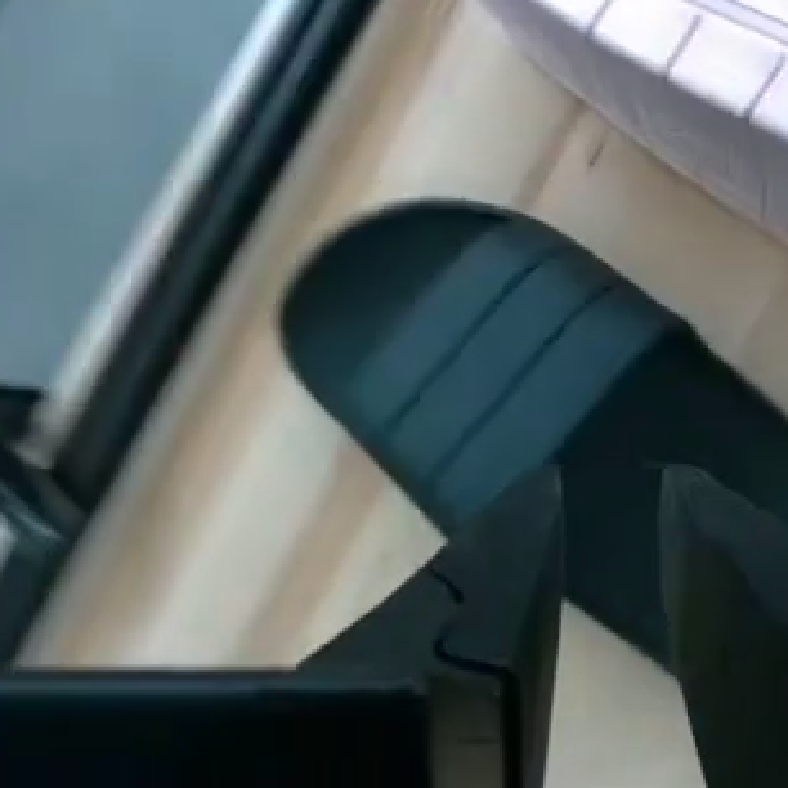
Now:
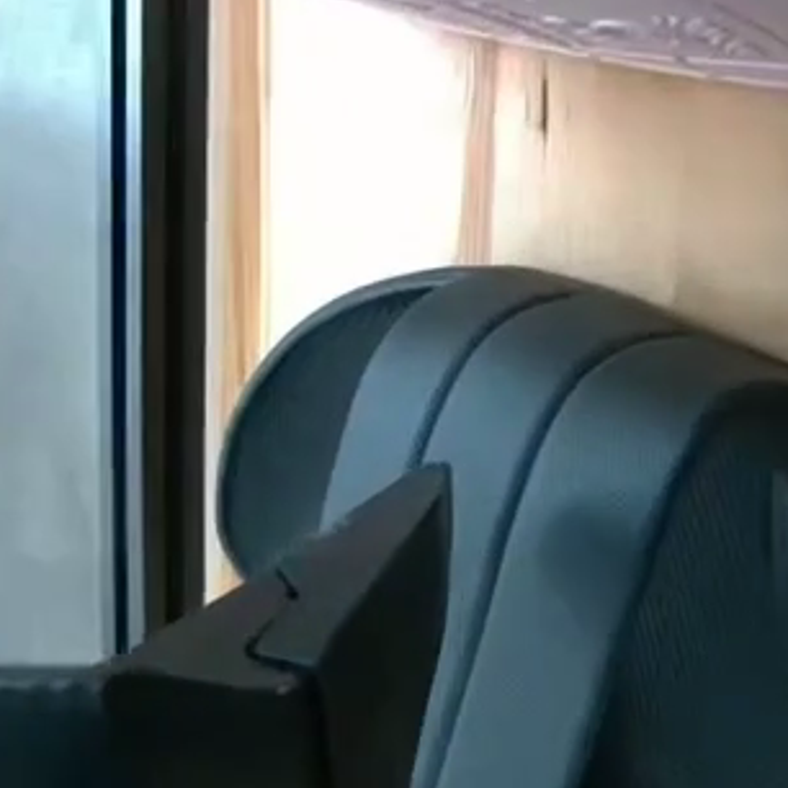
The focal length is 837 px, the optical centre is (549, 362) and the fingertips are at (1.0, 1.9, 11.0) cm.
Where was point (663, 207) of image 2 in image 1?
[643, 234]
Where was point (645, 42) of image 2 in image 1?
[694, 154]
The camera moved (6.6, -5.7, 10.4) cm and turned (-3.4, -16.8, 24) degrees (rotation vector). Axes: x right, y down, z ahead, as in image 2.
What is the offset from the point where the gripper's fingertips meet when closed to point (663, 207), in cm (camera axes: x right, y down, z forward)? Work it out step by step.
Same point in image 1: (643, 234)
Lens distortion: small
Corrected for the turn = (643, 234) rotated by (3.4, 16.8, -24) degrees = (824, 90)
Shift in x = 824 − 663 = 161 px
Pixels from centre = 824 − 549 = 275 px
Depth = (focal length × move right − pixels from centre × move ahead) / shift = (837 × 6.6 − 275 × 10.4) / 161 = (5524.2 − 2860) / 161 = 2664.2 / 161 = 16.5 cm
Right of the camera = (x − centre x) × depth / focal length = (663 − 549) × 16.5 / 837 = 2.2 cm
Down from the camera = (y − centre y) × depth / focal length = (207 − 362) × 16.5 / 837 = -3.1 cm
From the fingertips = (right, down, depth) − fingertips = (2.2, -3.1, 16.5) − (1.0, 1.9, 11.0) = (1.2, -5.0, 5.5) cm
If I closed now, would that point be between the fingertips? no
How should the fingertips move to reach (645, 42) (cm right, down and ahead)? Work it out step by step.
Same point in image 1: (694, 154)
Lens distortion: small
Corrected for the turn = (694, 154) rotated by (3.4, 16.8, -24) degrees = (842, -18)
Shift in x = 842 − 645 = 197 px
Pixels from centre = 842 − 549 = 293 px
Depth = (focal length × move right − pixels from centre × move ahead) / shift = (837 × 6.6 − 293 × 10.4) / 197 = (5524.2 − 3047.2) / 197 = 2477 / 197 = 12.6 cm
Right of the camera = (x − centre x) × depth / focal length = (645 − 549) × 12.6 / 837 = 1.4 cm
Down from the camera = (y − centre y) × depth / focal length = (42 − 362) × 12.6 / 837 = -4.8 cm
From the fingertips = (right, down, depth) − fingertips = (1.4, -4.8, 12.6) − (1.0, 1.9, 11.0) = (0.4, -6.7, 1.6) cm
If I closed now, would that point be between the fingertips? no
